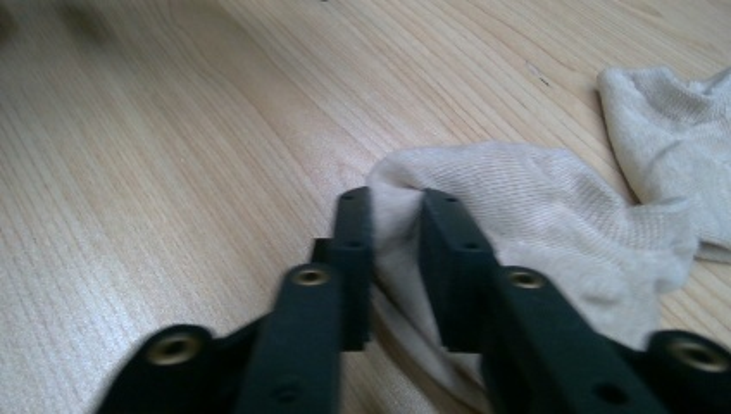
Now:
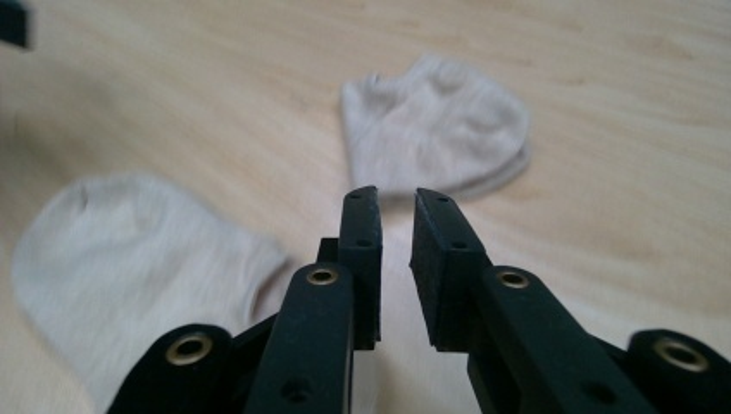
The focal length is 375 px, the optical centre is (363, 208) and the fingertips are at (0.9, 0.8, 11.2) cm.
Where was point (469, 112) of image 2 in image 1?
out of view
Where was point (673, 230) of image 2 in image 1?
out of view
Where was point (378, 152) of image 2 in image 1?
[697, 177]
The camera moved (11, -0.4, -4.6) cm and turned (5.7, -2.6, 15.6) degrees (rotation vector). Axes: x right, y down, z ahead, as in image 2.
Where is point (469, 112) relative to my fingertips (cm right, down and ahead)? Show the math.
Same point in image 1: out of view, so can't triangulate
Depth by eye ~ 17.7 cm
Right of the camera = (x - centre x) * depth / focal length = (469 - 363) * 17.7 / 375 = 5.0 cm
Down from the camera = (y - centre y) * depth / focal length = (112 - 208) * 17.7 / 375 = -4.5 cm
Offset = (right, down, depth) - fingertips = (5.0, -4.5, 17.7) - (0.9, 0.8, 11.2) = (4.1, -5.3, 6.5) cm
Would the fingertips close on that exact spot? no
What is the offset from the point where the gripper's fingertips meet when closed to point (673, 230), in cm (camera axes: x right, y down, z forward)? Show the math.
Same point in image 1: out of view, so can't triangulate
Depth by eye ~ 16.0 cm
Right of the camera = (x - centre x) * depth / focal length = (673 - 363) * 16.0 / 375 = 13.2 cm
Down from the camera = (y - centre y) * depth / focal length = (230 - 208) * 16.0 / 375 = 0.9 cm
Offset = (right, down, depth) - fingertips = (13.2, 0.9, 16.0) - (0.9, 0.8, 11.2) = (12.3, 0.1, 4.8) cm
Would the fingertips close on that exact spot? no
